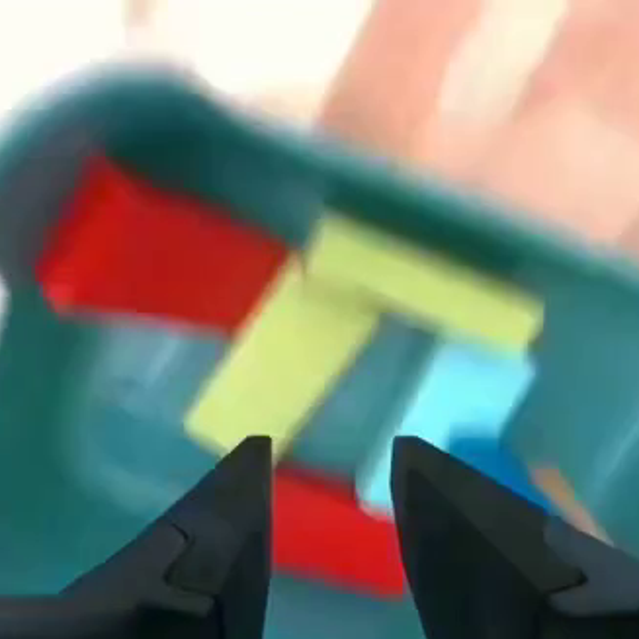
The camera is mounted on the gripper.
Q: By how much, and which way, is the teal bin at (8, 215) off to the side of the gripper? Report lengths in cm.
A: 5.7 cm left
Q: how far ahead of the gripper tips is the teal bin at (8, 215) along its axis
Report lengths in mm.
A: 19 mm
